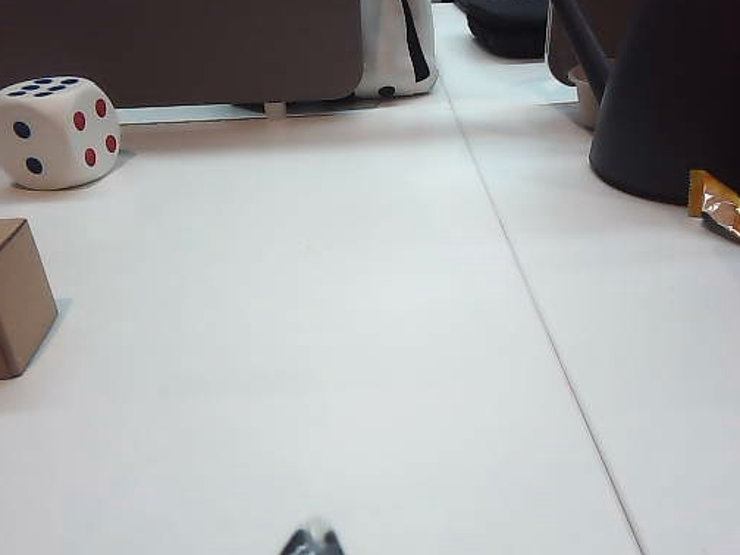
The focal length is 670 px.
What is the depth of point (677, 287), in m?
0.417
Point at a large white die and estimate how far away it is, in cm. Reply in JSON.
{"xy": [53, 131], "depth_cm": 56.3}
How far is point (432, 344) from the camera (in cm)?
37.5
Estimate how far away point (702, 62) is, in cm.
47.3
